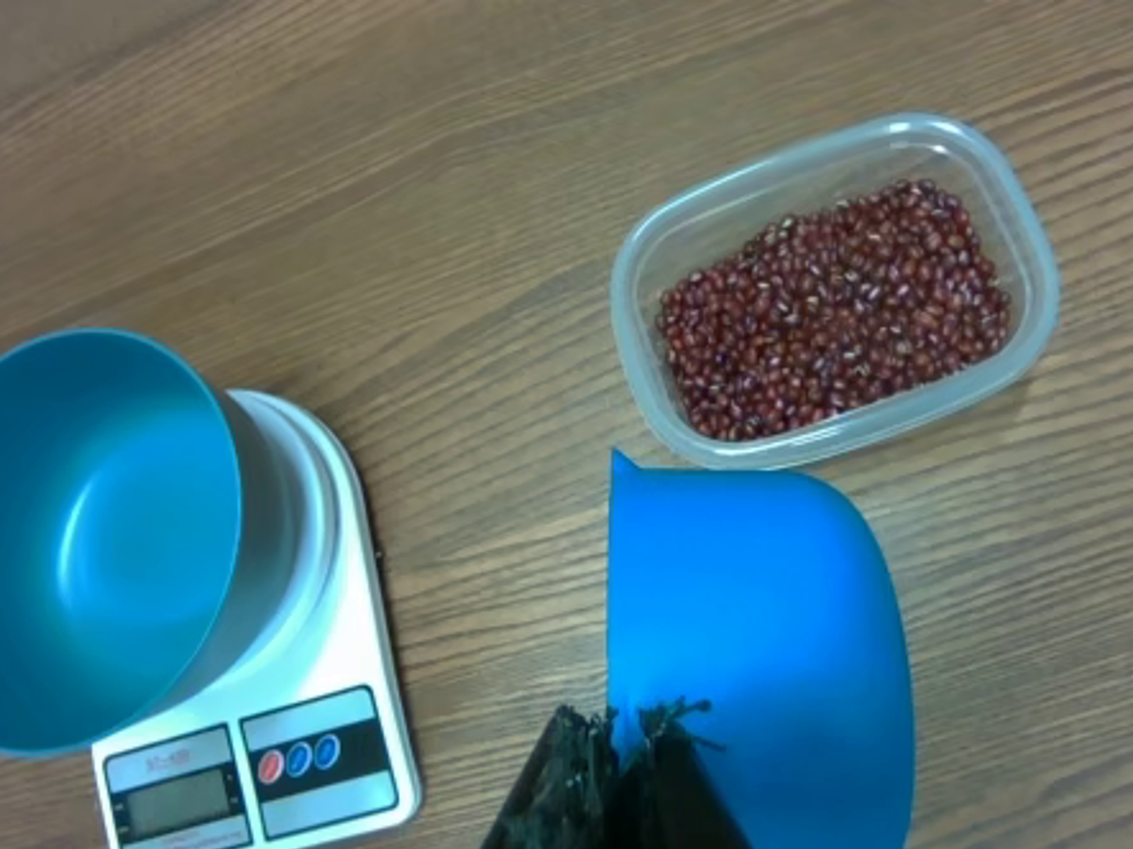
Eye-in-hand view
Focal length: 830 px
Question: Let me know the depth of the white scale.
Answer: ~373 millimetres

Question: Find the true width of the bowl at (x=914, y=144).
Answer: ~160 millimetres

